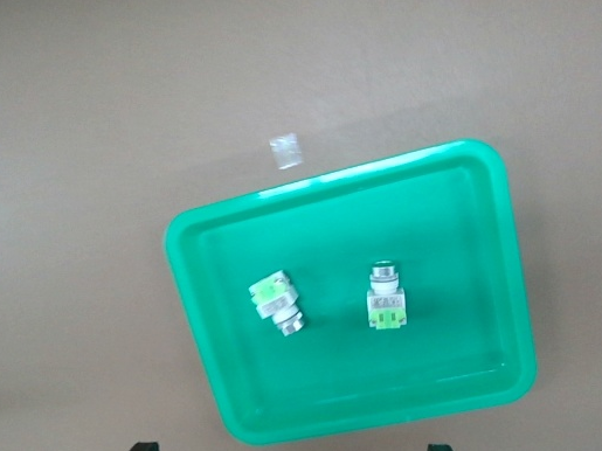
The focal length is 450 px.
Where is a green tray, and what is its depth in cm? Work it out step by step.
Position in the image: (430, 210)
Edge pixels: (193, 332), (519, 264)
Span in the image = √((519 − 193)² + (332 − 264)²) = 333 px
Actual span ≈ 32.2 cm
Distance = focal length × actual span / span in the image = 450 × 32.2 / 333 = 43.5 cm
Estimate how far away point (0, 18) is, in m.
0.429
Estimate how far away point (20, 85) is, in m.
0.444
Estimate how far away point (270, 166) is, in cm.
44.2
